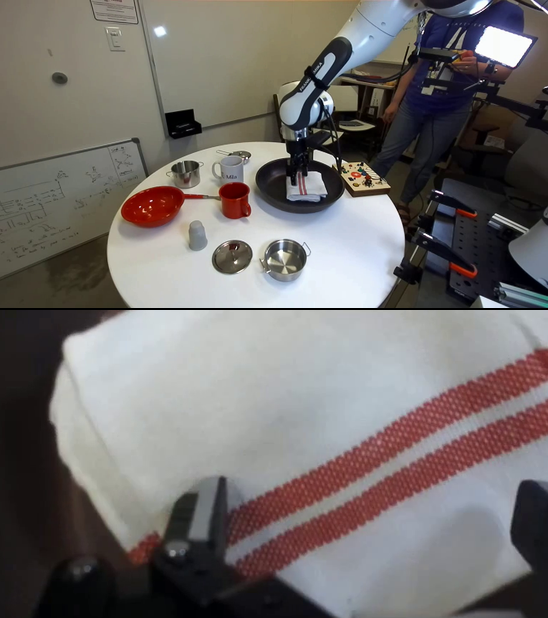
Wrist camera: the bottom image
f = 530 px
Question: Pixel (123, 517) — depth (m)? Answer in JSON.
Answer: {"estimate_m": 0.162}

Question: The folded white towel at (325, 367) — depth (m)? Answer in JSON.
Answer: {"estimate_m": 0.153}

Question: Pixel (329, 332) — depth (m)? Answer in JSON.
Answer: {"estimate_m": 0.152}

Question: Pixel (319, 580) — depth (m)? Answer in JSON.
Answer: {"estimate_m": 0.167}

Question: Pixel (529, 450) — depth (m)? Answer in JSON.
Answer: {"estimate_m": 0.160}

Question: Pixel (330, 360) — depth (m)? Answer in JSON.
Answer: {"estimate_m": 0.153}

